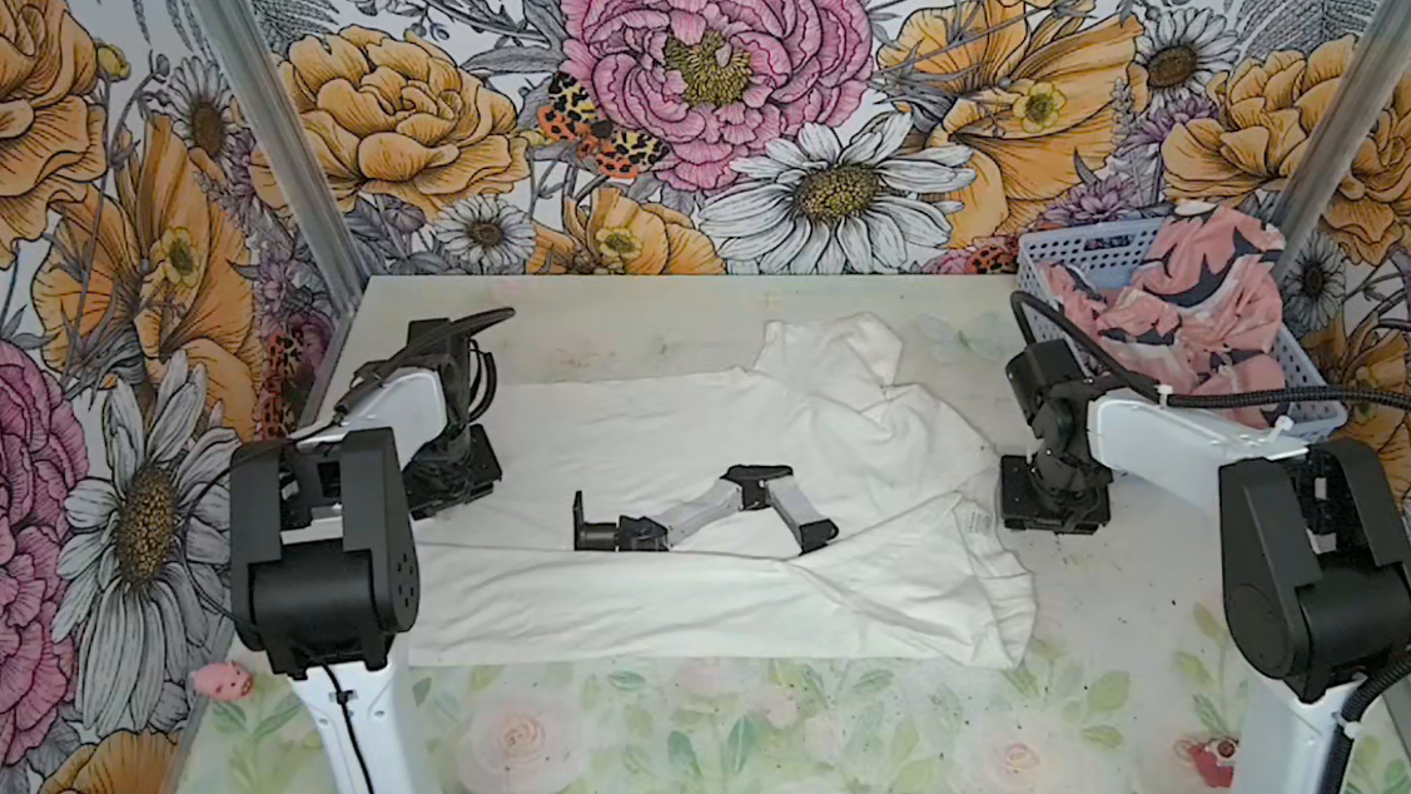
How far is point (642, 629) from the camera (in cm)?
93.4
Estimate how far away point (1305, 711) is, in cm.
56.3
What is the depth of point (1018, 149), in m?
1.122
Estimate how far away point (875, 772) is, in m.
0.851
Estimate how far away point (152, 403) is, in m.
0.871
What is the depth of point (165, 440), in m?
0.896
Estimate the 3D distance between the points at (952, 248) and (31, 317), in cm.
96.2
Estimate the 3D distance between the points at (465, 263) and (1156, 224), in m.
0.899
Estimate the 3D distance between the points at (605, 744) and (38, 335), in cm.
57.1
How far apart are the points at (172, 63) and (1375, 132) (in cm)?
124.8
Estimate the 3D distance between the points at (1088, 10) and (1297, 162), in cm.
35.5
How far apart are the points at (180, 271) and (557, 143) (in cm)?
41.1
